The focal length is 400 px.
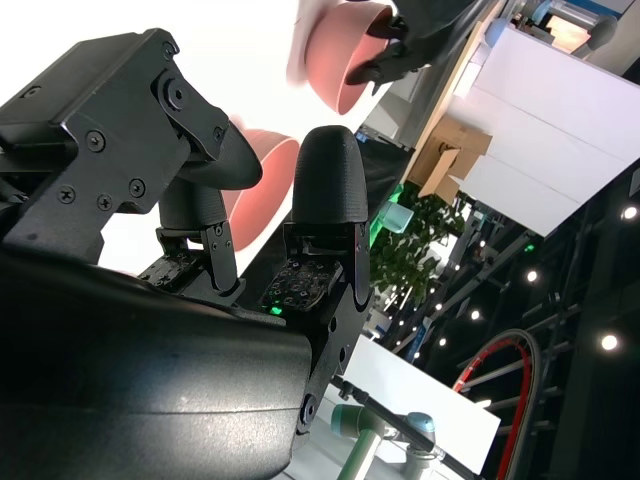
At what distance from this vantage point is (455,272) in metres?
5.389

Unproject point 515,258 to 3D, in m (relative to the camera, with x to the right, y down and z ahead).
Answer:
(2.522, 0.206, 5.142)

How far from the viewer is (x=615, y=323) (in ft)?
10.983

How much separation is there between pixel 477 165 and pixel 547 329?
2.644 meters

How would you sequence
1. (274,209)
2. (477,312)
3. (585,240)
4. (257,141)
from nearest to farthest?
(257,141) < (274,209) < (585,240) < (477,312)

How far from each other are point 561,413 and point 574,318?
1.007 m

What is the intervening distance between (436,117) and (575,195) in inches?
42.35

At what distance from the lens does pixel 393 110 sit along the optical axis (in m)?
2.112

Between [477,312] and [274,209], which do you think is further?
[477,312]

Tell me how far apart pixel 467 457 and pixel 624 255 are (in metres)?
2.746

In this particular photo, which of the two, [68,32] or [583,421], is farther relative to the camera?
[583,421]

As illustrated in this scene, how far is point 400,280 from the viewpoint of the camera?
386.6 centimetres

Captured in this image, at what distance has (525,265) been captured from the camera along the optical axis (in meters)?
5.056

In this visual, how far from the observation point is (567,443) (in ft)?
10.834

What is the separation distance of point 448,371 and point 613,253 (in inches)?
111.85

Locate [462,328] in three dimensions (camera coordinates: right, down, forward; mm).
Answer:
(1965, 1207, 5539)

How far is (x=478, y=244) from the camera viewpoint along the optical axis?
17.183ft

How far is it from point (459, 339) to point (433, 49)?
5780 millimetres

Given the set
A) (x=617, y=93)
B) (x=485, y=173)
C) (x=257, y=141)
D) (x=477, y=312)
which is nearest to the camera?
(x=257, y=141)

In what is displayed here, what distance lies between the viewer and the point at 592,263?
159.13 inches

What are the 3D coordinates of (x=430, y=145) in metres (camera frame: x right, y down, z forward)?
(0.614, -0.555, 2.248)

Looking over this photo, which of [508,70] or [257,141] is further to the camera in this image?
[508,70]

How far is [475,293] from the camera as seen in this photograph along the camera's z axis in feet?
17.708
